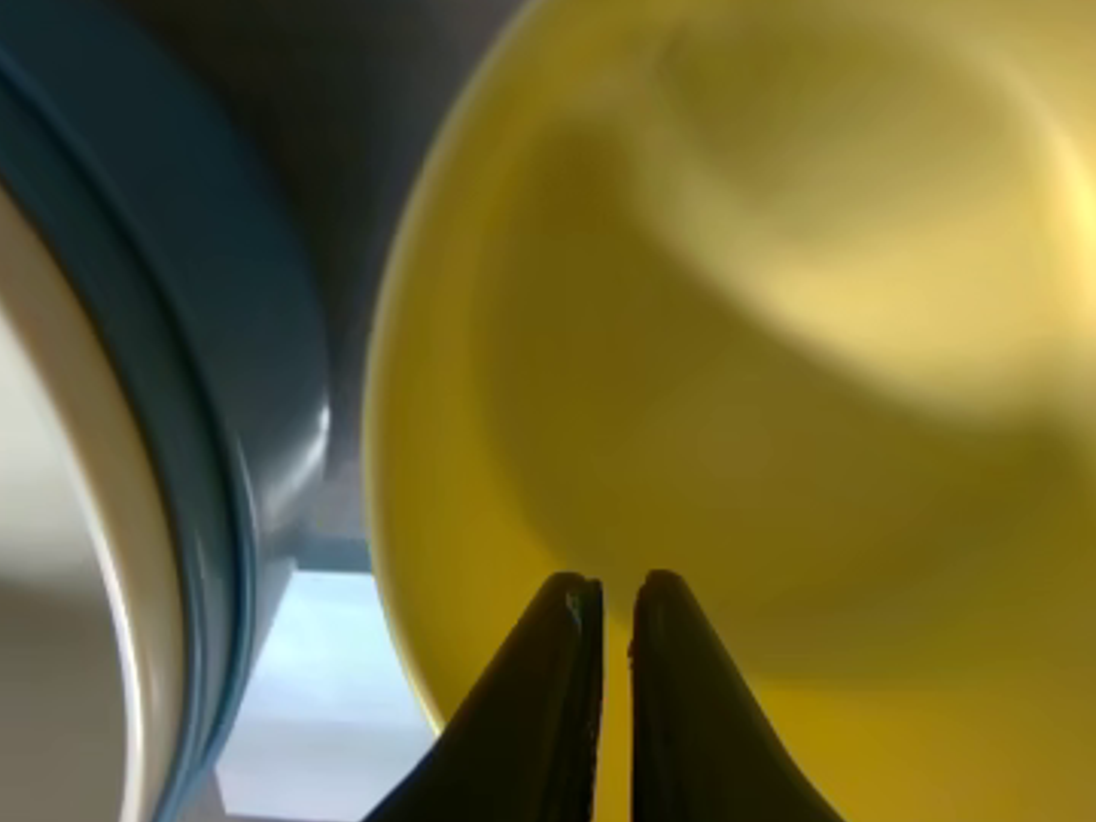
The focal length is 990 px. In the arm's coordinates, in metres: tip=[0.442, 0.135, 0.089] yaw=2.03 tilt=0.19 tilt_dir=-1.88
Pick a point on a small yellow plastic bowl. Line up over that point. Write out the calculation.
Small yellow plastic bowl: at (930, 315)
Going straight down, the gripper lands at: (659, 417)
Gap right in the picture ≈ 0.041 m
Gap up in the picture ≈ 0.012 m
Picture right, in the arm's axes = (cos(yaw), sin(yaw)) = (cos(2.03), sin(2.03)) = (-0.443, 0.896)
Picture up, in the arm's axes = (-sin(yaw), cos(yaw)) = (-0.896, -0.443)
Move = gap right × picture right + gap up × picture up = 0.041 × (-0.443, 0.896) + 0.012 × (-0.896, -0.443) = (-0.029, 0.031) m
Target = tip + move = (0.442, 0.135) + (-0.029, 0.031) = (0.413, 0.166) m
Distance to move = √((-0.029)² + 0.031²) = 0.042 m
Lined up before moving (within 0.02 m)? 0.042 ≥ 0.02, so no
